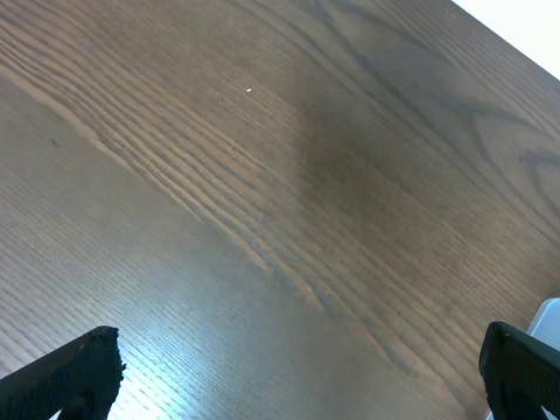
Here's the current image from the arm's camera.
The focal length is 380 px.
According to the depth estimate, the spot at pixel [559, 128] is 40.9 centimeters from the camera.
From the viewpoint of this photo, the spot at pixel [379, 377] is 34.7 centimeters away.
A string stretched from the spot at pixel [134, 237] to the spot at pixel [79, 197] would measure 6.0 centimeters.
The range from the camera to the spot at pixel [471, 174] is 38.9 centimeters.
